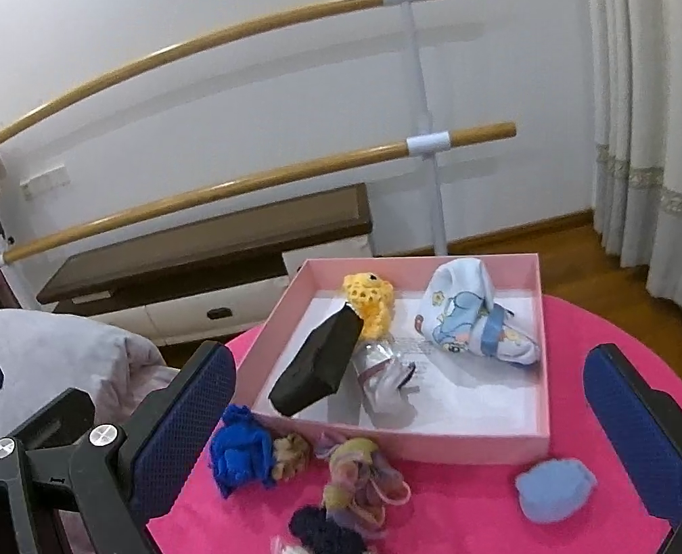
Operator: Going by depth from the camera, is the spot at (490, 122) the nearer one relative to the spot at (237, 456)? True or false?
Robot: False.
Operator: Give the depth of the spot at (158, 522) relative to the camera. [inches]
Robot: Around 12.0 inches.
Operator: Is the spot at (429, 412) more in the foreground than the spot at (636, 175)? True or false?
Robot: True.
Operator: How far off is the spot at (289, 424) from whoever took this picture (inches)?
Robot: Around 12.8 inches.
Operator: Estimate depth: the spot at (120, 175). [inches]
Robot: Around 59.6 inches.
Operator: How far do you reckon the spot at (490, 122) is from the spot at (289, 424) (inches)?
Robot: Around 56.1 inches.
